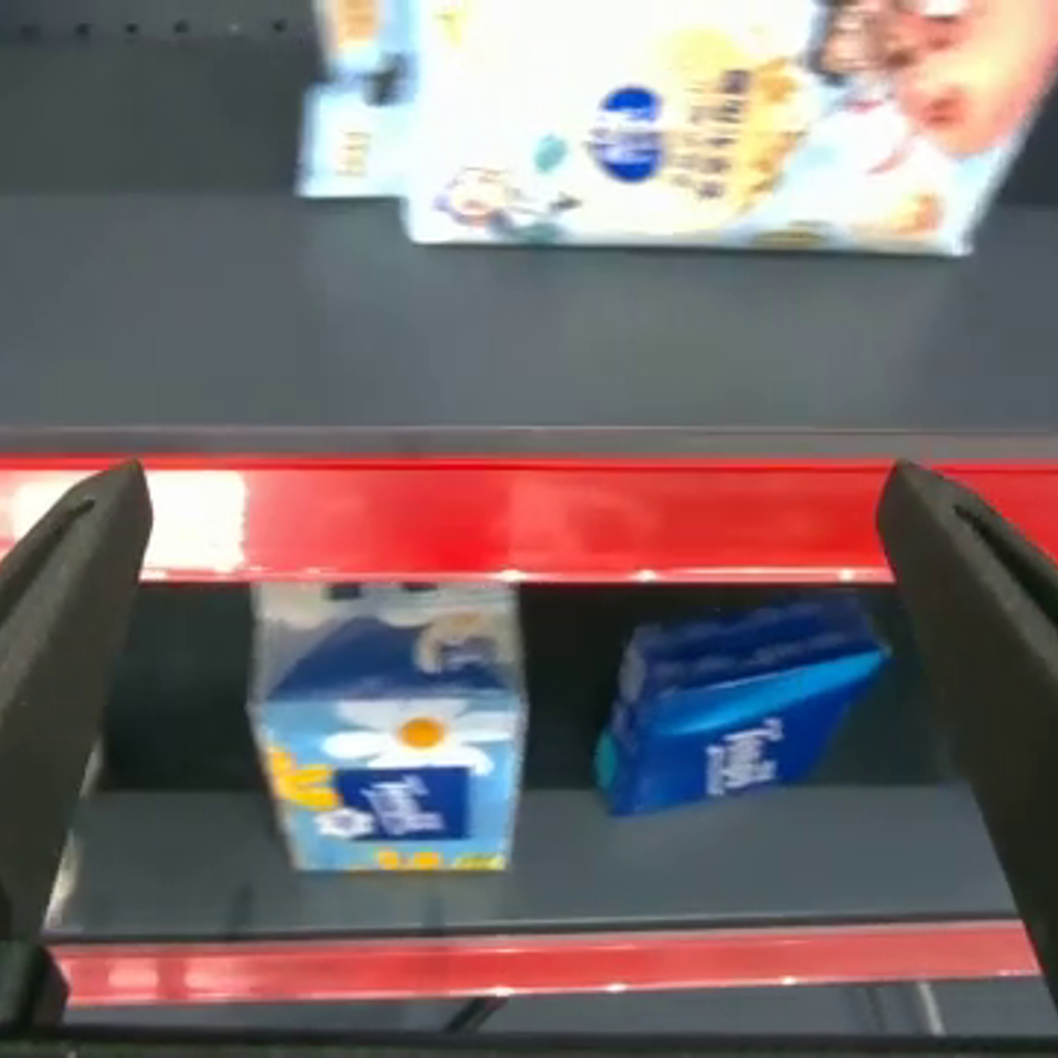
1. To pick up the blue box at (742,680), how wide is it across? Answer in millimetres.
About 153 millimetres.
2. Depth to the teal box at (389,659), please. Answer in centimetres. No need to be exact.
Around 48 centimetres.
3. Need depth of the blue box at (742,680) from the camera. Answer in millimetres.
Somewhere near 529 millimetres.
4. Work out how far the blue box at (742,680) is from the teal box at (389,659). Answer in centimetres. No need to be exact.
My estimate is 20 centimetres.
